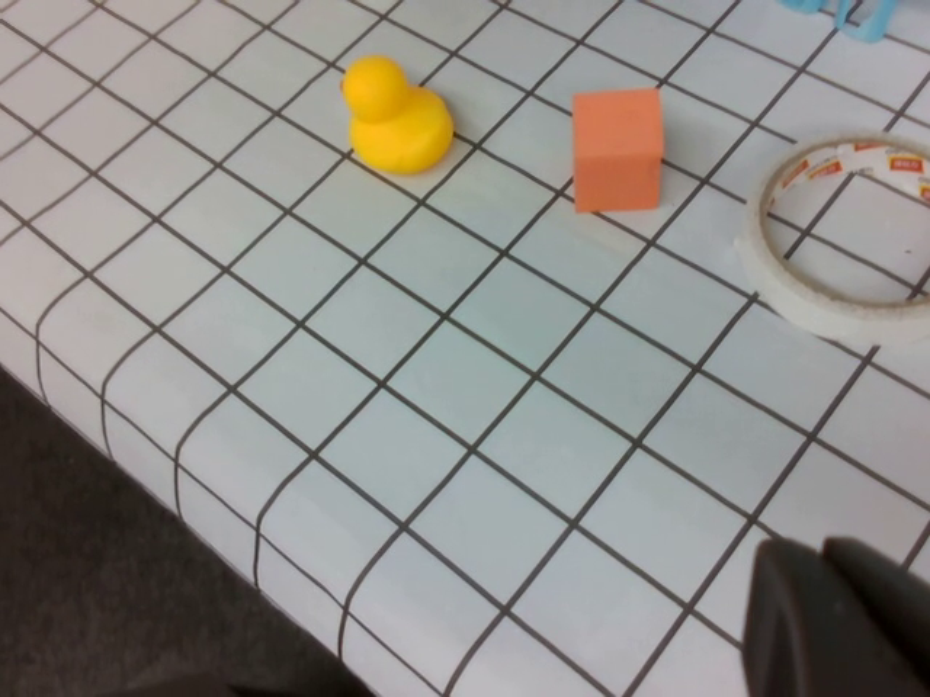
**To pick up the orange cube, how wide is it across?**
3.5 centimeters

**Distance between the duck located at (x=395, y=118) and the orange cube located at (x=618, y=145) please**
10.3 centimeters

**i need the depth for the duck**
39.5 centimeters

**If I'm looking through this camera, how far away is the orange cube?**
35.5 centimeters

